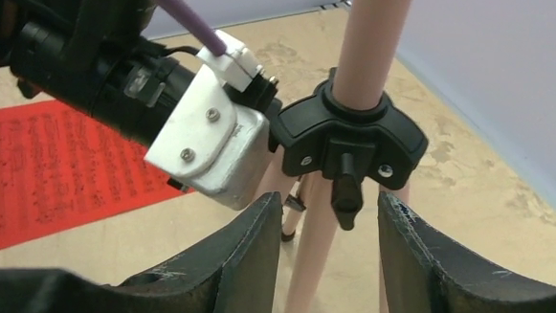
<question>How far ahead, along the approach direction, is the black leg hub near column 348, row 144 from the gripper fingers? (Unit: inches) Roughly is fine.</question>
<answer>~1 inch</answer>
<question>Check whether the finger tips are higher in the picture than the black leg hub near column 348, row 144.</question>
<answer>no</answer>
